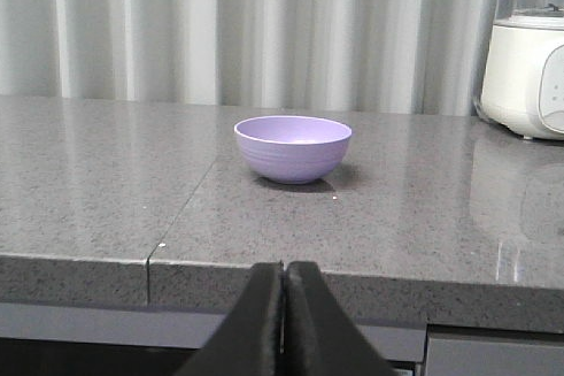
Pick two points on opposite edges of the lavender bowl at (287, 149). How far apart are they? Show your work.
Physical size ~ 11.4 cm
Edges: (240, 149), (346, 149)
Apparent size = 346 - 240 = 106 px
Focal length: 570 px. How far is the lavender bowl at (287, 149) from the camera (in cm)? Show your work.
Distance from the camera = focal length * physical size / apparent size = 570 * 11.4 / 106 = 61.3 cm
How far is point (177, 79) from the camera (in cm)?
109.3
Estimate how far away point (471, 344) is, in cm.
46.0
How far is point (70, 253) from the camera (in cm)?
45.9
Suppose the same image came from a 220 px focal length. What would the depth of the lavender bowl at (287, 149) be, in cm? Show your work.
Distance from the camera = focal length * physical size / apparent size = 220 * 11.4 / 106 = 23.7 cm
